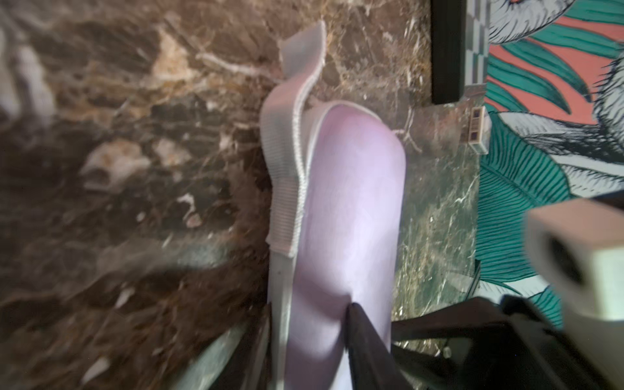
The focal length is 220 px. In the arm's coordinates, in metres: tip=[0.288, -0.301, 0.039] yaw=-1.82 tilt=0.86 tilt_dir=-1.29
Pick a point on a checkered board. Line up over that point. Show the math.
Checkered board: at (475, 44)
Where the gripper would land: (306, 313)
Error right in the image ≈ 0.268 m
Error up in the image ≈ 0.197 m
Image right, in the arm's axes = (cos(yaw), sin(yaw)) = (cos(-1.82), sin(-1.82)) = (-0.247, -0.969)
Image up, in the arm's axes = (-sin(yaw), cos(yaw)) = (0.969, -0.247)
Move = error right * image right + error up * image up = 0.268 * (-0.247, -0.969) + 0.197 * (0.969, -0.247) = (0.125, -0.308) m
Target = tip + move = (0.288, -0.301) + (0.125, -0.308) = (0.413, -0.609) m
Length of the move = sqrt(0.125^2 + (-0.308)^2) = 0.332 m
Lined up before moving (within 0.02 m)? 0.332 >= 0.02, so no
